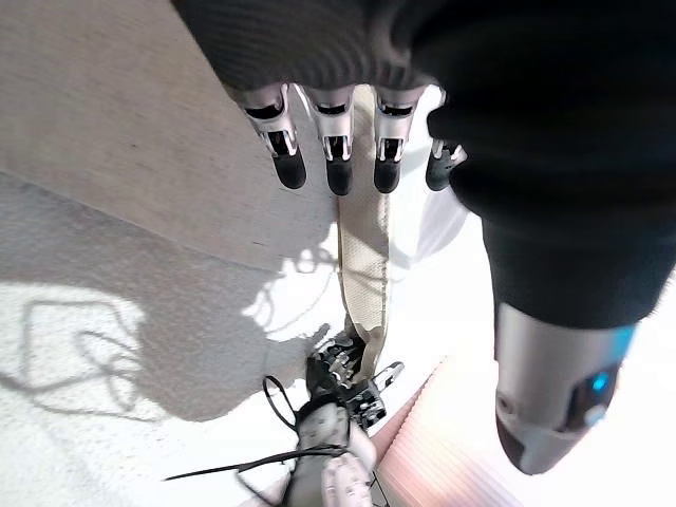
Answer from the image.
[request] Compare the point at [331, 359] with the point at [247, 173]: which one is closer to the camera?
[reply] the point at [247, 173]
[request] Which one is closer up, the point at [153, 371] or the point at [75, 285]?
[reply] the point at [75, 285]
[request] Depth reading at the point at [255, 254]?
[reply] 0.302m
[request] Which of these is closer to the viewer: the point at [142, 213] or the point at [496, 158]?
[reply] the point at [496, 158]
